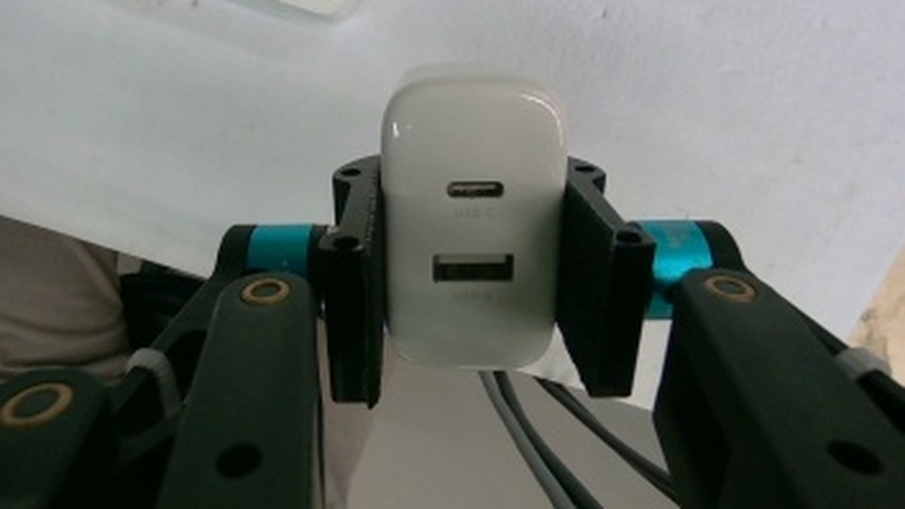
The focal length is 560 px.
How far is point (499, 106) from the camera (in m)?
0.09
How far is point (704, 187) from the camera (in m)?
0.25
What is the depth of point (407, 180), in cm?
9.7
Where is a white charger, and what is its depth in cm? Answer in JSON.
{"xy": [474, 136], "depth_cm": 9.5}
